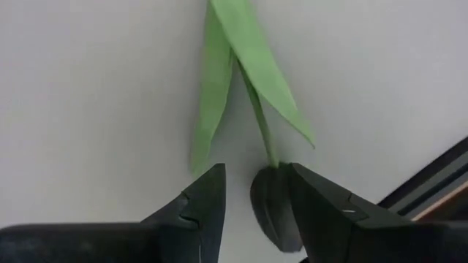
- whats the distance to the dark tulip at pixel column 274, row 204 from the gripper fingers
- 2.2 centimeters
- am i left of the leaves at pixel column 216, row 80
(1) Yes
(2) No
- 2
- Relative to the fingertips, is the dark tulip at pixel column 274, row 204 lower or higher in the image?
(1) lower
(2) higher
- 1
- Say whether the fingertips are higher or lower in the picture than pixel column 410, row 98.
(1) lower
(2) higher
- 1
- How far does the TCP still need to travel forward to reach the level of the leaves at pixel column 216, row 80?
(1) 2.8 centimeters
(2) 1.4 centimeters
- 2
